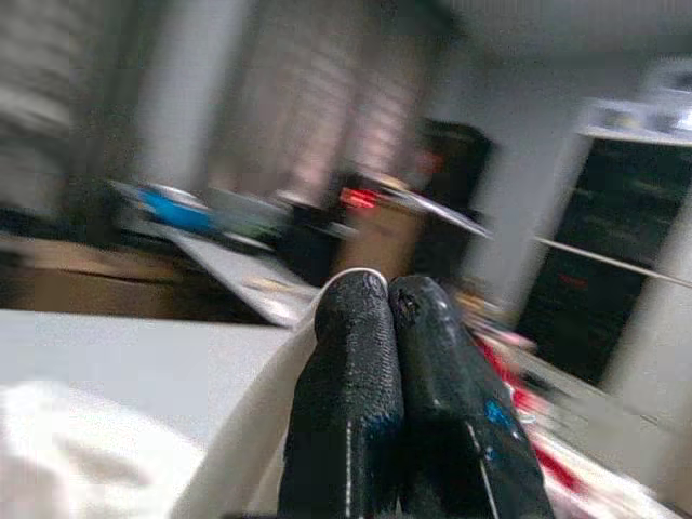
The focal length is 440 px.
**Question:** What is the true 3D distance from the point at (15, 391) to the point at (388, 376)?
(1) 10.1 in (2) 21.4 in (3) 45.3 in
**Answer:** (2)

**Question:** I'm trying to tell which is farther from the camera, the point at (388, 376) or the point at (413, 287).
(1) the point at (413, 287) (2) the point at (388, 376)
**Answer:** (1)

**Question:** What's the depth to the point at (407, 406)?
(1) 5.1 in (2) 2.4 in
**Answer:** (2)

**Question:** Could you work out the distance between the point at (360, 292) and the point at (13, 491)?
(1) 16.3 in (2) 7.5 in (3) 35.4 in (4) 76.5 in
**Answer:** (1)

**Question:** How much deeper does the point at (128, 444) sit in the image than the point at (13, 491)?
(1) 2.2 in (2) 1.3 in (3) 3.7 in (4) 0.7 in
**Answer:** (3)

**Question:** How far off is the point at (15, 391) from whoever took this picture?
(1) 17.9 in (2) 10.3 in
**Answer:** (1)

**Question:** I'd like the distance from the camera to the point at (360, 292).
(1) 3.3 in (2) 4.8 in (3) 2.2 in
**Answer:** (1)

